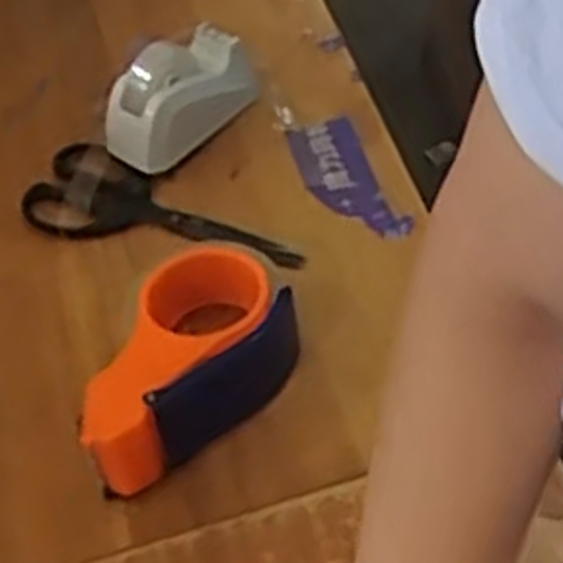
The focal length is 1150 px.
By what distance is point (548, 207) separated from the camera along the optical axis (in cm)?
40.9

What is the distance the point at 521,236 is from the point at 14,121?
22.49 inches

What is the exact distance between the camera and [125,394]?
0.654 m

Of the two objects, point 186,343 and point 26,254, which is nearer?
point 186,343

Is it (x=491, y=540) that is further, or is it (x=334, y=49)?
(x=334, y=49)

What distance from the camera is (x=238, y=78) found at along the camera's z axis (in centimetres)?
86.0

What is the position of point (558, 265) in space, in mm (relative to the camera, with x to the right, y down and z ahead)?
(100, -5, 414)

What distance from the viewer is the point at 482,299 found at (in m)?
0.420

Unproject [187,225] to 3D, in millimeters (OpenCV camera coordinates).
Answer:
(-64, -39, 805)

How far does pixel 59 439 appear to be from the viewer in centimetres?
71.2

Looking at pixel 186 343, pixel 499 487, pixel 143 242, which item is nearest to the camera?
pixel 499 487

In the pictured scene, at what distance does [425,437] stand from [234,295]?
31.0 centimetres

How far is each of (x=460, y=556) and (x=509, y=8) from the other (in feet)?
0.748

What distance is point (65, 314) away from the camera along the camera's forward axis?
76.5 cm

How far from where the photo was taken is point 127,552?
661mm

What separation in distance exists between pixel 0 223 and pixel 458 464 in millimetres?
482

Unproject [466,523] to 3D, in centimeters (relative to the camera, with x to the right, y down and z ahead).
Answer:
(7.1, 9.3, 44.9)

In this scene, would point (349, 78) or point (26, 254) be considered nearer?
point (26, 254)

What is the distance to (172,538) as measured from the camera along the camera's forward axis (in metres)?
0.665

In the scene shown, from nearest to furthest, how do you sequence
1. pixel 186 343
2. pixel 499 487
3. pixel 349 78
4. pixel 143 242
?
1. pixel 499 487
2. pixel 186 343
3. pixel 143 242
4. pixel 349 78

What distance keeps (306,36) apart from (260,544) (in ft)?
1.451

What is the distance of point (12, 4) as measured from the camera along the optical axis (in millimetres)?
993

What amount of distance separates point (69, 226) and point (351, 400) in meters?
0.246
